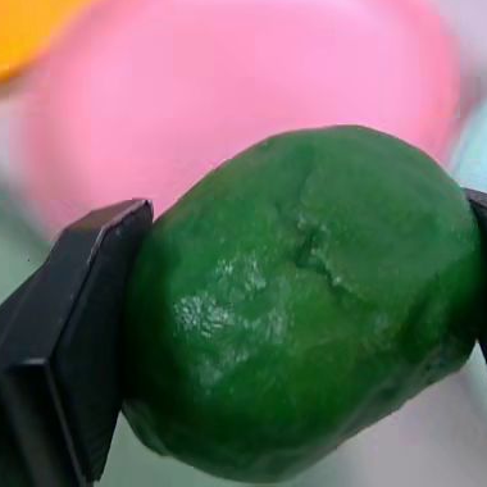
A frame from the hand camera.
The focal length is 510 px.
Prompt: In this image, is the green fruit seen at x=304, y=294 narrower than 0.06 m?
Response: yes

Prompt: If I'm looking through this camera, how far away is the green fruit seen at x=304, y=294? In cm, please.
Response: 6.9 cm

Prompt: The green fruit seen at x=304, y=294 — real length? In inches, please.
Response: 2.6 in

